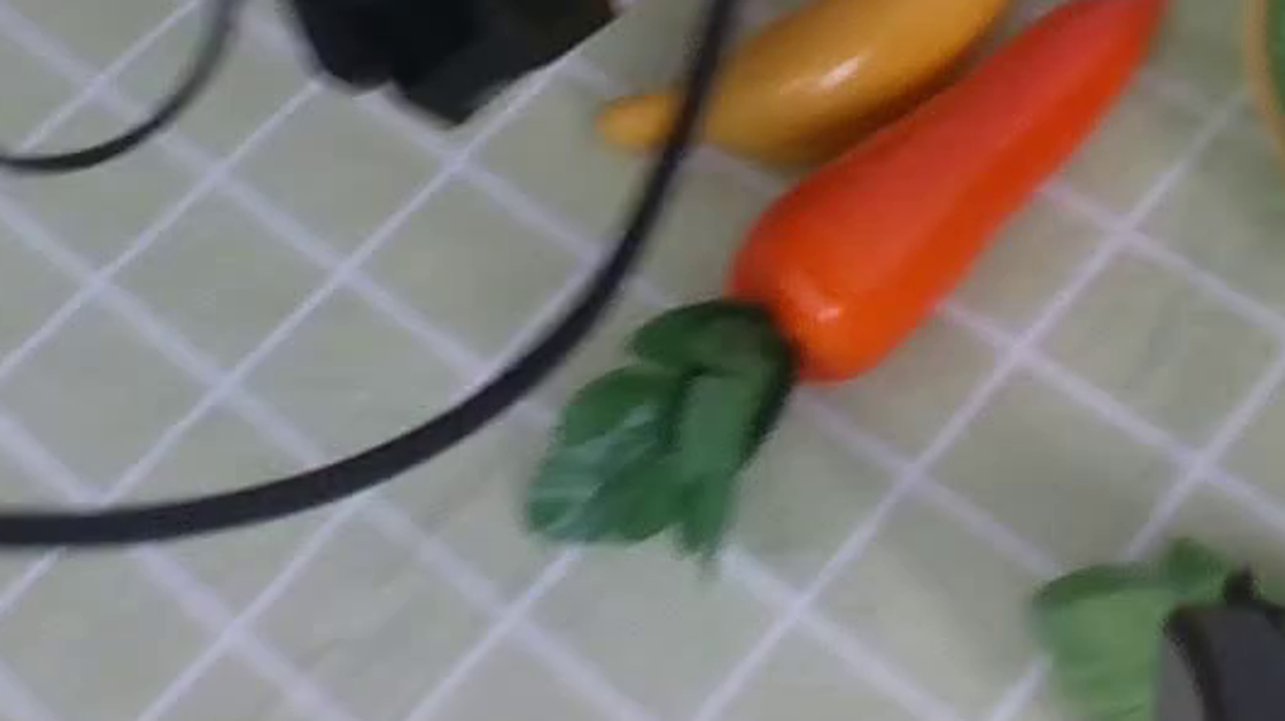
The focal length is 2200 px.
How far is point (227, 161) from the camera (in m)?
0.56
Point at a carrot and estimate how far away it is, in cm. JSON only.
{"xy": [863, 243], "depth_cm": 48.3}
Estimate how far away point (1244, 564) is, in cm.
46.8
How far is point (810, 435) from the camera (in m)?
0.50
